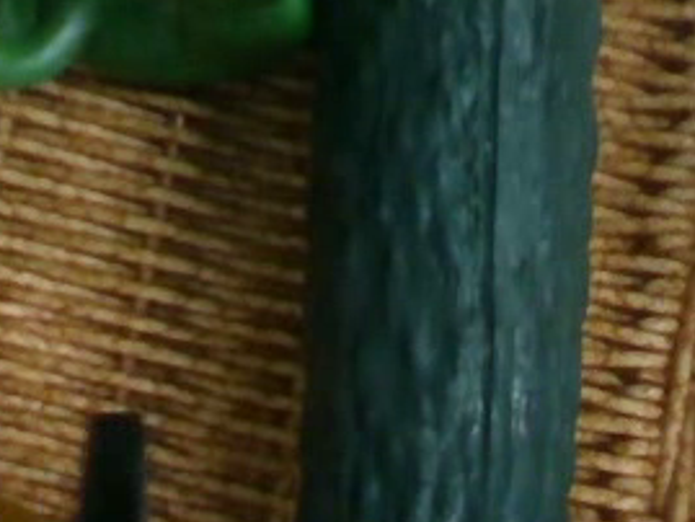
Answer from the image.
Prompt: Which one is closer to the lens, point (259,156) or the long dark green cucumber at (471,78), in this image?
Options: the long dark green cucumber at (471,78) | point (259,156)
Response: the long dark green cucumber at (471,78)

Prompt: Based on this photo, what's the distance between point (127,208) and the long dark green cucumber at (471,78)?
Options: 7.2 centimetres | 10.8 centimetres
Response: 7.2 centimetres

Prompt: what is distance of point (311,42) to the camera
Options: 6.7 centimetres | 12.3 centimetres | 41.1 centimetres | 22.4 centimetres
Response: 22.4 centimetres

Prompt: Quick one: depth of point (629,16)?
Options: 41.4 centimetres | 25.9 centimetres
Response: 25.9 centimetres

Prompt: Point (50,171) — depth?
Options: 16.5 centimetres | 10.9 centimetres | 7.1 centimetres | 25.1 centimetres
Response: 25.1 centimetres

